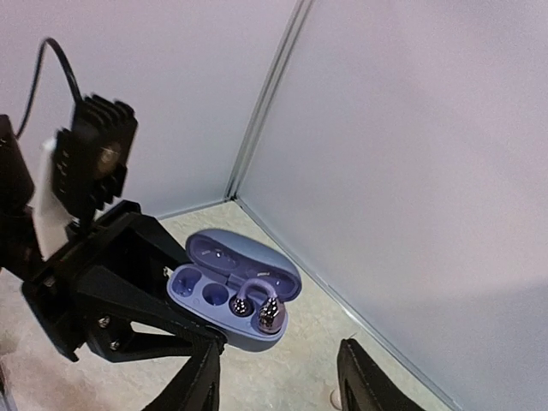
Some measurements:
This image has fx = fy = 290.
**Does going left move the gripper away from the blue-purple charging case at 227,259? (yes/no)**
no

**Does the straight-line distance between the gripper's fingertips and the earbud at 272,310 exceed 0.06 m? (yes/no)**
no

